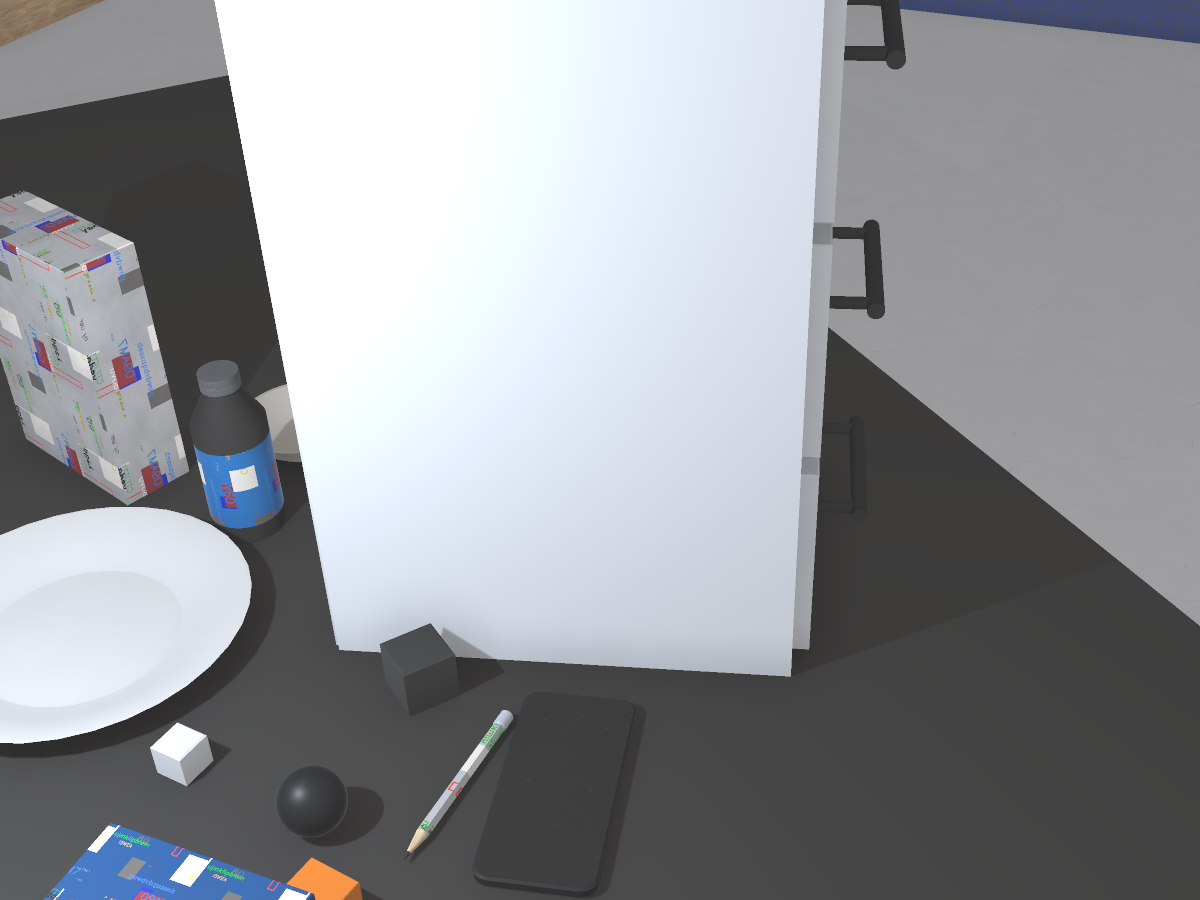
Planning a pinch grasp on the block @ (182, 754): how wide is it? Reply in plain English.
The breadth of the block @ (182, 754) is about 36 mm.
How far would I have to move to get from the bottle @ (236, 456) to the block @ (182, 754) in a straight line? Reply in plain English.
Straight-line distance, the bottle @ (236, 456) to the block @ (182, 754): 249 mm.
Estimate the distance between the camera and the pencil. Reply in plain English.
The depth of the pencil is 911 mm.
